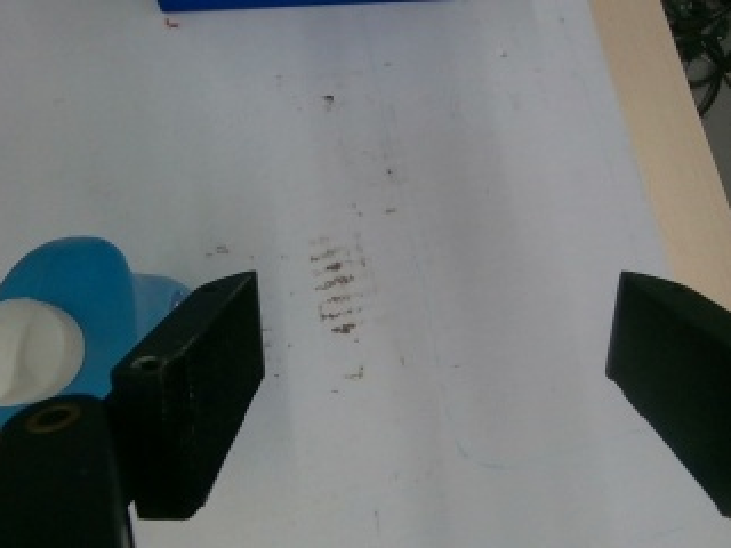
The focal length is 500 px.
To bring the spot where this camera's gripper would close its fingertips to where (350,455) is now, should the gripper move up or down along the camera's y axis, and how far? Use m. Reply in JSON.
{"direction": "down", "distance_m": 0.115}

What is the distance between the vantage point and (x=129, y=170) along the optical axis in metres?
0.364

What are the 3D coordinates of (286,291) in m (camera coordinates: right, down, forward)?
(-0.055, 0.012, 0.356)

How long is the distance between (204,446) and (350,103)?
354 millimetres

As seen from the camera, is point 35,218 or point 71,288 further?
point 35,218

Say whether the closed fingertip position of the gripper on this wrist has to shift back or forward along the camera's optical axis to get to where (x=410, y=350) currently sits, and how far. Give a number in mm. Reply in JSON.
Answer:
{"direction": "forward", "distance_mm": 243}

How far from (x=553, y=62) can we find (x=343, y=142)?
0.199 m

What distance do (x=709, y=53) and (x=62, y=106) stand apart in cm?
148.6

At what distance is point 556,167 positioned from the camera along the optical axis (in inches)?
15.58

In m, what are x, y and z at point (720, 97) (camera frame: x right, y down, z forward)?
(0.910, -0.454, 1.217)

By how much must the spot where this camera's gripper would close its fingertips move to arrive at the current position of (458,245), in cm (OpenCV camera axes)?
(5.6, -3.0, 26.3)

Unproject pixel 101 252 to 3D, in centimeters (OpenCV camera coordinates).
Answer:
(-10.6, -0.9, 20.4)

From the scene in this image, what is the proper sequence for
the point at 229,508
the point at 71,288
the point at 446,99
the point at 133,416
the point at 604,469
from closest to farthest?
1. the point at 133,416
2. the point at 71,288
3. the point at 229,508
4. the point at 604,469
5. the point at 446,99

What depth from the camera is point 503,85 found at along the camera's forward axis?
408 mm

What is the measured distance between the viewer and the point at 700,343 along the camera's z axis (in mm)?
75

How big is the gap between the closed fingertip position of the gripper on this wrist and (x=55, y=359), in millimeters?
120

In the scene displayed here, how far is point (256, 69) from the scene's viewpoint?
0.390 metres

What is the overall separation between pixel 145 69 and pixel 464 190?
0.854ft

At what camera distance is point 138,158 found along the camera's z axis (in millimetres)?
367

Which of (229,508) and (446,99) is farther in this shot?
(446,99)

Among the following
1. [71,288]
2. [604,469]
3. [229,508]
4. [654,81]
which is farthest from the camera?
[654,81]

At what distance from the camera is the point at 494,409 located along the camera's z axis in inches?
13.83

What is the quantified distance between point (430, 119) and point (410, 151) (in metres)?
0.034

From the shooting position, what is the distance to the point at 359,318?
0.357m

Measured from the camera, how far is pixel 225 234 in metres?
0.361

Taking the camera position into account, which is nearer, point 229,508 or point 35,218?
point 229,508
